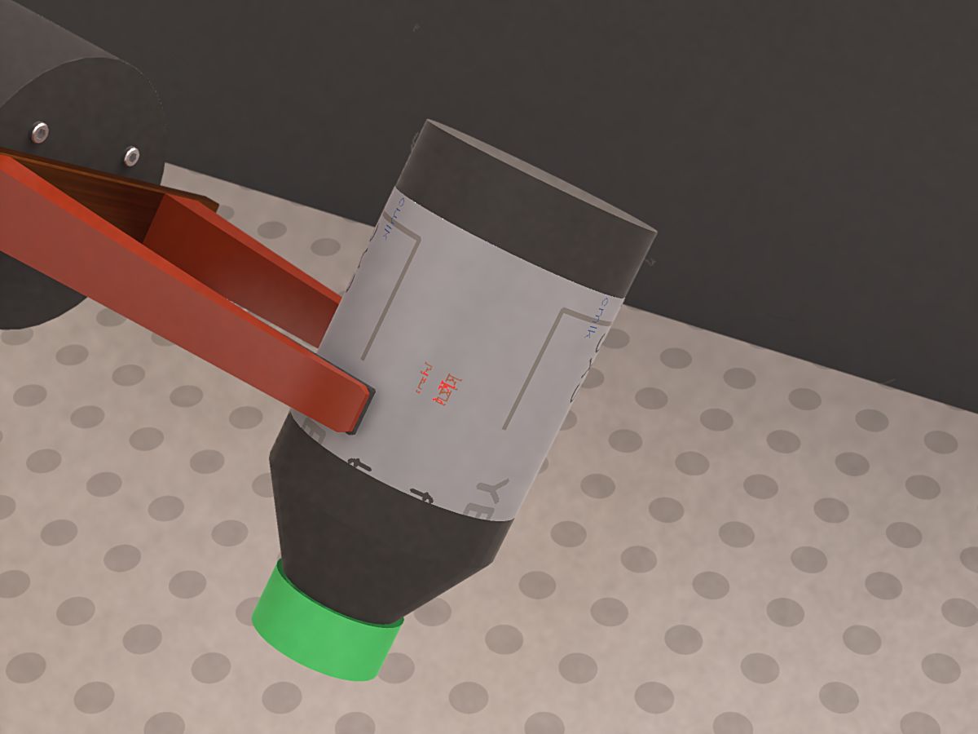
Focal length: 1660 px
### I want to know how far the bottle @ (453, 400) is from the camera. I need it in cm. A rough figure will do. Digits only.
32

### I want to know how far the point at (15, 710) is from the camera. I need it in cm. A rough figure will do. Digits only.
50

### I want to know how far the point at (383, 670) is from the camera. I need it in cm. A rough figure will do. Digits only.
52

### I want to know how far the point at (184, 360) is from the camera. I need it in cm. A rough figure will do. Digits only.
63

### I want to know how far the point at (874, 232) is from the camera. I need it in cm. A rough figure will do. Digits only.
59

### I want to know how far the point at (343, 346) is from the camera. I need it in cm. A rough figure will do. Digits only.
33

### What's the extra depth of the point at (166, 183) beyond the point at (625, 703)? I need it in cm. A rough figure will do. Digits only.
20

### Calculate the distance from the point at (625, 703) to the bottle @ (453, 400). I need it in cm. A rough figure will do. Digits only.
22

